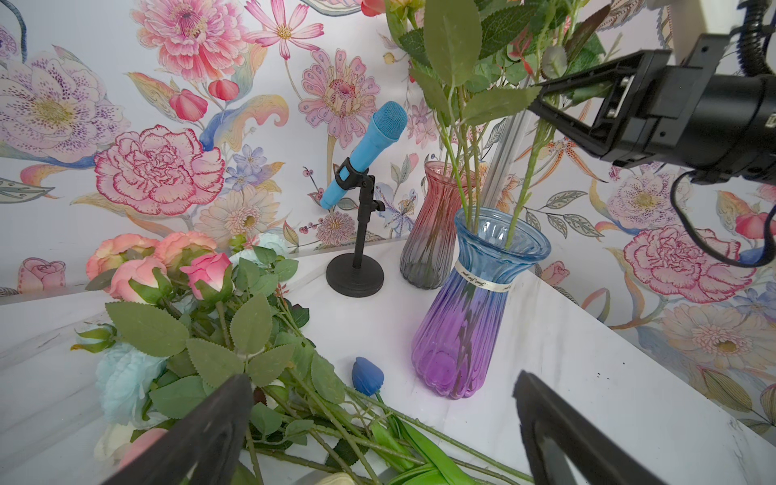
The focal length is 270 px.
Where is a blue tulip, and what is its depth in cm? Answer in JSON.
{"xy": [367, 374], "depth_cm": 32.9}
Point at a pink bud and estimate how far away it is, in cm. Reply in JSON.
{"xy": [222, 88], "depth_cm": 39.7}
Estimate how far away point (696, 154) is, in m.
0.178
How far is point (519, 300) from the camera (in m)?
0.569
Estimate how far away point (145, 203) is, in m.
0.416
